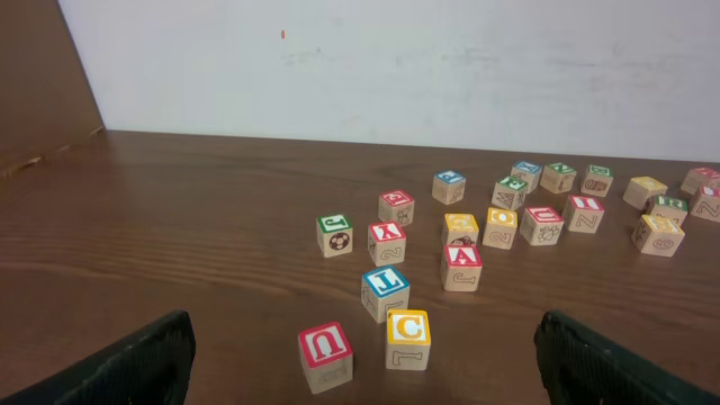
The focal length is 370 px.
- Quick one: fingertip distance to the block at pixel <326, 350>? I need it in cm.
= 16.3
- Whether the cube at pixel <384, 285> is to the gripper's right. Answer yes or no.
= yes
- Looking down the gripper's axis, how far ahead of the tips is the cube at pixel <384, 285>? I need it in cm.
= 16.6
